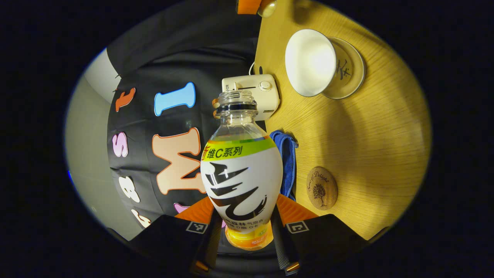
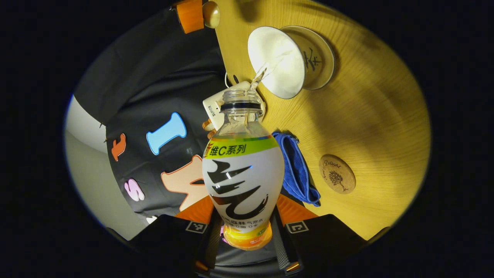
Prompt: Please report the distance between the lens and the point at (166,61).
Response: About 19.6 inches.

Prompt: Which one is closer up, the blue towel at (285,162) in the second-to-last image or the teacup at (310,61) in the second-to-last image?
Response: The teacup.

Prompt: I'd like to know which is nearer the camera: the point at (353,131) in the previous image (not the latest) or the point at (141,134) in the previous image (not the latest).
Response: The point at (353,131) in the previous image (not the latest).

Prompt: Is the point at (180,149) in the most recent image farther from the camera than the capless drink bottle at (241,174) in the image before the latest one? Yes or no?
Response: Yes.

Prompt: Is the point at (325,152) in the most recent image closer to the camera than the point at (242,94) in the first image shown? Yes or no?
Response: No.

